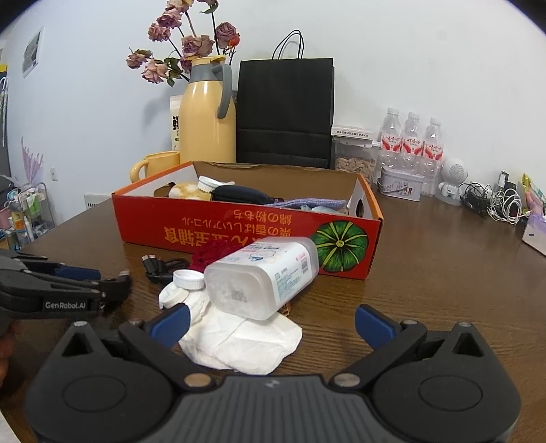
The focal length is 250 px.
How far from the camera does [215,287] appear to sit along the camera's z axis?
0.628ft

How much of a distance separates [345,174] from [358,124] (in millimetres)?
320

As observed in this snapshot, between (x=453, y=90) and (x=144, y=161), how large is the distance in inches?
33.80

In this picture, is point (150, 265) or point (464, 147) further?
point (464, 147)

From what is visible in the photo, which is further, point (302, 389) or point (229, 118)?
point (229, 118)

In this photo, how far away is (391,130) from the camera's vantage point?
58.5 centimetres

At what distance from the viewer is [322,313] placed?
21.7 cm

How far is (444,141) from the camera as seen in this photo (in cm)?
56.5

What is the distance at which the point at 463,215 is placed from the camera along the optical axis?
0.496 meters

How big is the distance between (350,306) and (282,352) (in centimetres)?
8.9

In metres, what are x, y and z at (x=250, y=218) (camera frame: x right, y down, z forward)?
(-0.023, -0.028, 0.251)

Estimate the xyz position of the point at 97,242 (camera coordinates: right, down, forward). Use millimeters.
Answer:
(-265, -5, 315)

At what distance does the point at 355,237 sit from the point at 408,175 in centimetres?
41.8

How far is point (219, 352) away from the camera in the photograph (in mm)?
164

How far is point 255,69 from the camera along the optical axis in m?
0.547

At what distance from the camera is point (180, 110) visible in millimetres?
506

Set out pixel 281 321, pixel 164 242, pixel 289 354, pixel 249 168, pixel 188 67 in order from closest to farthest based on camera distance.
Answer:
1. pixel 289 354
2. pixel 281 321
3. pixel 164 242
4. pixel 249 168
5. pixel 188 67

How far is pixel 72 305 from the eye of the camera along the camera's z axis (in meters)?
0.128

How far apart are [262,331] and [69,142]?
1.493m

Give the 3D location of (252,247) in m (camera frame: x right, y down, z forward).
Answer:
(-0.019, 0.002, 0.221)

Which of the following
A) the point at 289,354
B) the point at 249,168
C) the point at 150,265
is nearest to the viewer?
the point at 289,354

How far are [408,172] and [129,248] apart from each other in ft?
2.009

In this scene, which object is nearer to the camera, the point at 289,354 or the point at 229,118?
the point at 289,354
